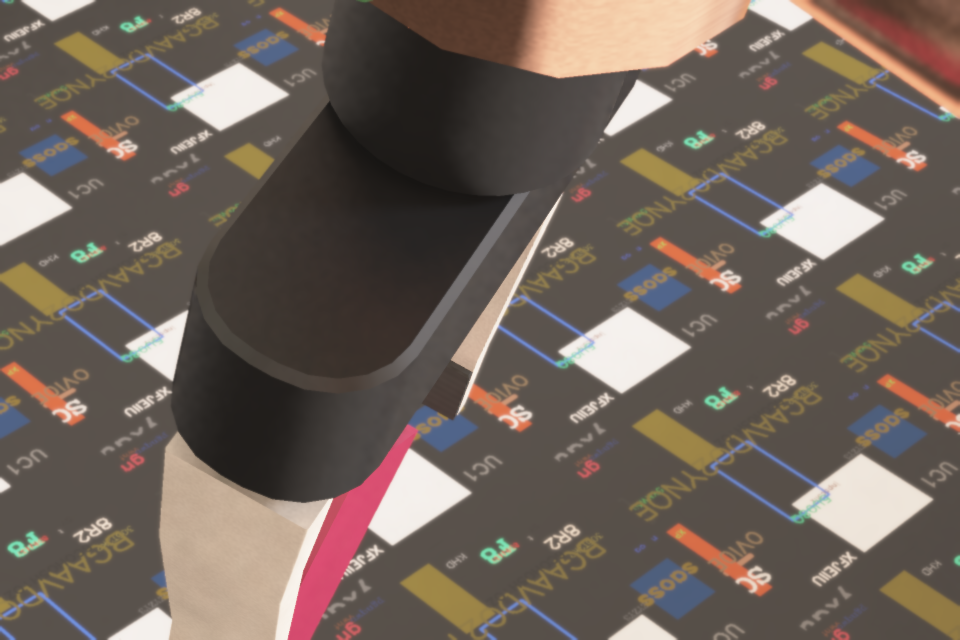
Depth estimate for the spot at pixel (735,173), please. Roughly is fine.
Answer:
I'd estimate 2.5 m.
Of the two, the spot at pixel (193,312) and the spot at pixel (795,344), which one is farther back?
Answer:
The spot at pixel (795,344) is the farther one.
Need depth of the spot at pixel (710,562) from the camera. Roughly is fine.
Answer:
2.1 m.
